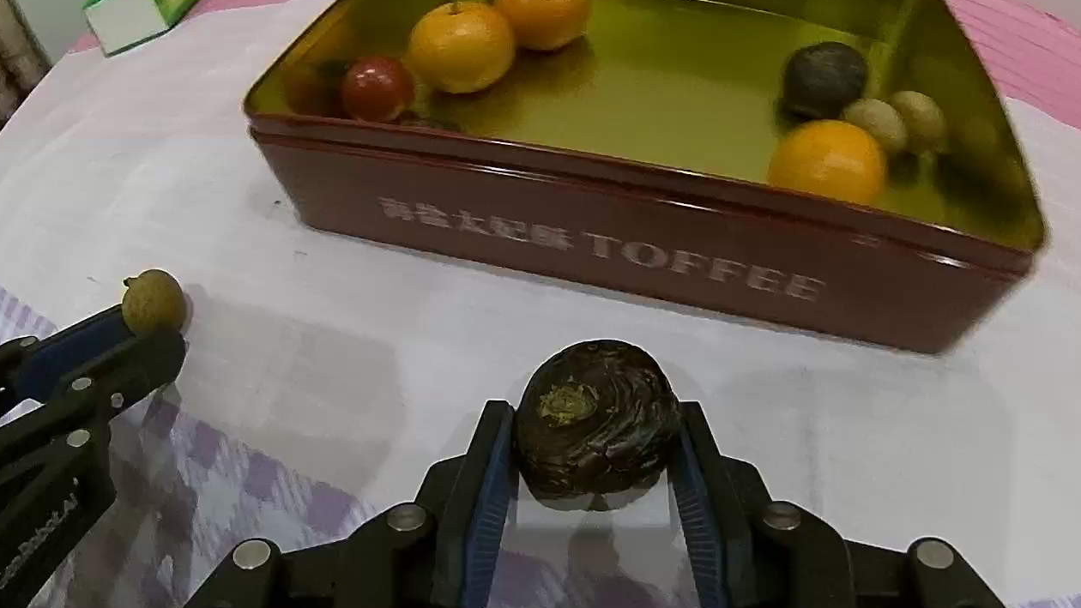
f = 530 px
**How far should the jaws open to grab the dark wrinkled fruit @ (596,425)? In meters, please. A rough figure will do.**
0.03 meters

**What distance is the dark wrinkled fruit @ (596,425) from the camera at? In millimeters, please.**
104 millimeters

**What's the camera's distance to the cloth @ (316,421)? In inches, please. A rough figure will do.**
5 inches

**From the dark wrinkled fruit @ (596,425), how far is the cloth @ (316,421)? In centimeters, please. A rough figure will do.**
8 centimeters

